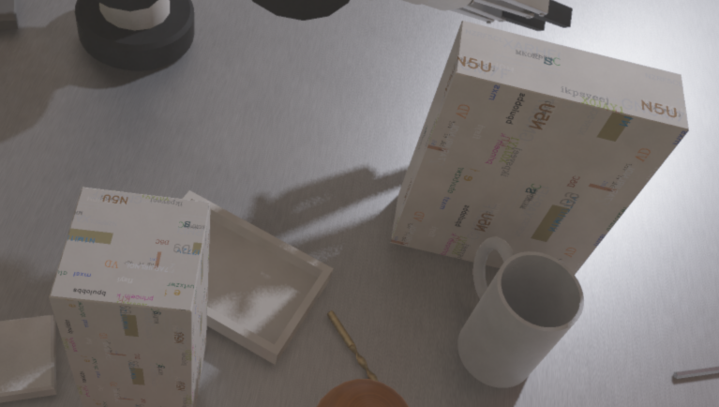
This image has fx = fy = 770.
From the camera's viewpoint, the farther of the surface at (278, 166) and the mug seen at (534, 297) is the surface at (278, 166).
The distance from the camera to the surface at (561, 217) comes out to 62 cm.
The estimated distance from the mug seen at (534, 297) to the box seen at (134, 304) is 34 cm.
